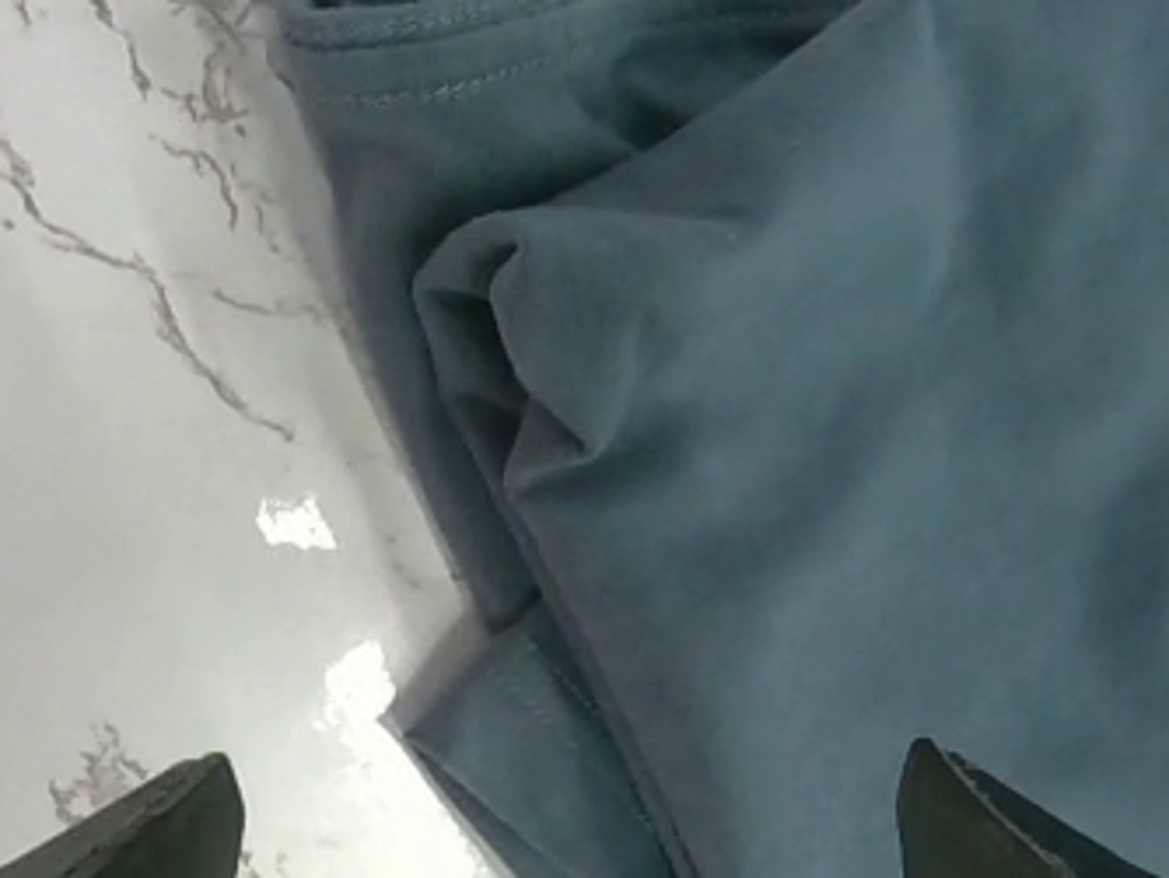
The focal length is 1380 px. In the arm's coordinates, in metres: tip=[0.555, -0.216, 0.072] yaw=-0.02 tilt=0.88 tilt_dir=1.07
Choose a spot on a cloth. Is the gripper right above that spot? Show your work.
Cloth: pixel (1020, 348)
Spot straight below the gripper: (377, 705)
Error right in the image: about 0.089 m
Error up in the image: about 0.052 m
Image right, in the arm's axes = (cos(yaw), sin(yaw)) = (cos(-0.02), sin(-0.02)) = (1.000, -0.020)
Image up, in the arm's axes = (-sin(yaw), cos(yaw)) = (0.020, 1.000)
Move = error right * image right + error up * image up = 0.089 * (1.000, -0.020) + 0.052 * (0.020, 1.000) = (0.090, 0.050) m
Goal = tip + move = (0.555, -0.216) + (0.090, 0.050) = (0.645, -0.166) m
Length of the move = sqrt(0.090^2 + 0.050^2) = 0.103 m
Lined up (within 0.02 m)? 0.103 >= 0.02, so no
